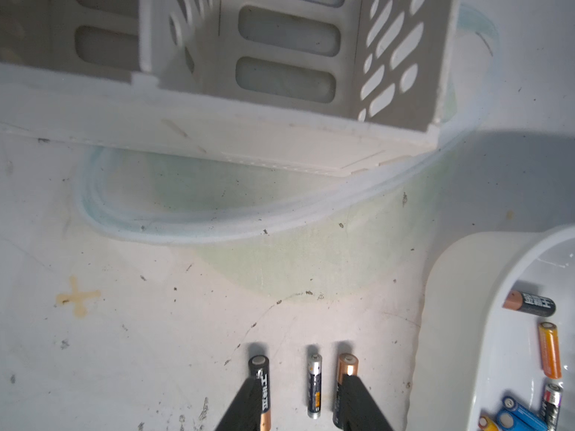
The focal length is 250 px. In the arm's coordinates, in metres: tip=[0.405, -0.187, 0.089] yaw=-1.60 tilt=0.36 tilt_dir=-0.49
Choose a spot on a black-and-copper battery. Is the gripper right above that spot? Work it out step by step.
Black-and-copper battery: at (258, 362)
Spot straight below the gripper: (283, 298)
Error right in the picture ~ -0.018 m
Error up in the picture ~ -0.038 m
Picture right, in the arm's axes = (cos(yaw), sin(yaw)) = (cos(-1.60), sin(-1.60)) = (-0.029, -1.000)
Picture up, in the arm's axes = (-sin(yaw), cos(yaw)) = (1.000, -0.029)
Move = error right * picture right + error up * picture up = -0.018 * (-0.029, -1.000) + (-0.038) * (1.000, -0.029) = (-0.037, 0.019) m
Target = tip + move = (0.405, -0.187) + (-0.037, 0.019) = (0.368, -0.168) m
Length of the move = sqrt((-0.037)**2 + 0.019**2) = 0.042 m
Lined up (within 0.02 m)? 0.042 >= 0.02, so no
